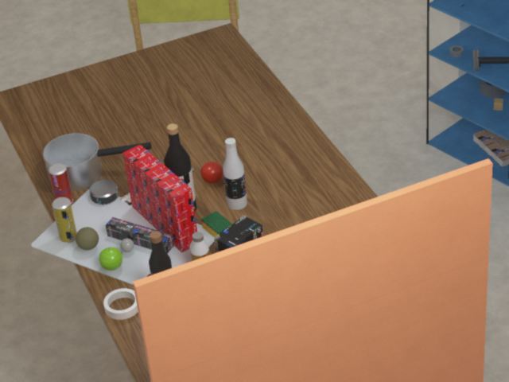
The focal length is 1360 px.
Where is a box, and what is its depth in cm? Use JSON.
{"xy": [136, 233], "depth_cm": 387.5}
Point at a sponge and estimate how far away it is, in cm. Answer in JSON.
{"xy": [215, 224], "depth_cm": 389.6}
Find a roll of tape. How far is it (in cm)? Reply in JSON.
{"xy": [120, 313], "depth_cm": 365.7}
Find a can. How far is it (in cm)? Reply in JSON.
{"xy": [60, 181], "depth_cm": 399.5}
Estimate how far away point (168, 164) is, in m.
3.881
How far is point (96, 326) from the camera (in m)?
4.828
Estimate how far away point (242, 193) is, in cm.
397.1
